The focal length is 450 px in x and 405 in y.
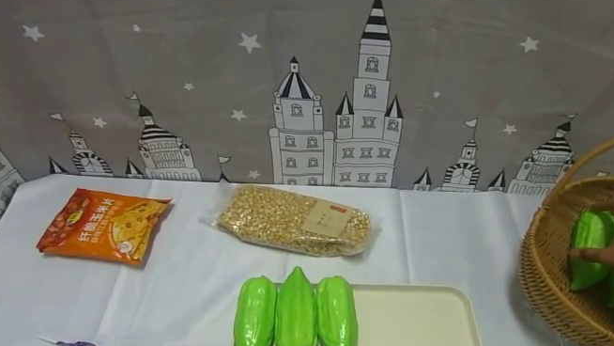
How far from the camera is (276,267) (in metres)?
0.606

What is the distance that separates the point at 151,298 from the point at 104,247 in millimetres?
103

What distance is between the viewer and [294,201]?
659 mm

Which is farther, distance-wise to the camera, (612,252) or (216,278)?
(216,278)

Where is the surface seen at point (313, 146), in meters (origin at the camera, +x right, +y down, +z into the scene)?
(0.010, -0.042, 0.675)

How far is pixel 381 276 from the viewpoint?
0.606m

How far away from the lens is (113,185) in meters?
0.722

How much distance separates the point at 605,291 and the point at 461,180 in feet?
0.853

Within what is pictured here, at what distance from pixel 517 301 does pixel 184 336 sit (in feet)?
1.427

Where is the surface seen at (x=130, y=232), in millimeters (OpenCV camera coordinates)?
(-242, 90, 620)

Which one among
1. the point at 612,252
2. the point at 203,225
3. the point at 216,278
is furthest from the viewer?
the point at 203,225

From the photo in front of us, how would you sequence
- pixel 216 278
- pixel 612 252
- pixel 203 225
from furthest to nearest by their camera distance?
pixel 203 225, pixel 216 278, pixel 612 252

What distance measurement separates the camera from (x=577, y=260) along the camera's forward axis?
0.574 metres

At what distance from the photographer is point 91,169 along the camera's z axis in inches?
28.61

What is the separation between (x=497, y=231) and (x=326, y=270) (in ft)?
0.896

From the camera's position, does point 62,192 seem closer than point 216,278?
No

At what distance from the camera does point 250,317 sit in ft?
1.654

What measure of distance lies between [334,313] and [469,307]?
186 mm

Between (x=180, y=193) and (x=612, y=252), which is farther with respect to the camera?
(x=180, y=193)

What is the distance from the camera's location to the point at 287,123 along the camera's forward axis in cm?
65.0

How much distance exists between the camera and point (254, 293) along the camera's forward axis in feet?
1.723

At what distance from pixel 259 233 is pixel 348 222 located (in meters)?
0.126

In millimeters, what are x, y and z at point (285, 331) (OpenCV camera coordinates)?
(-25, 199, 494)
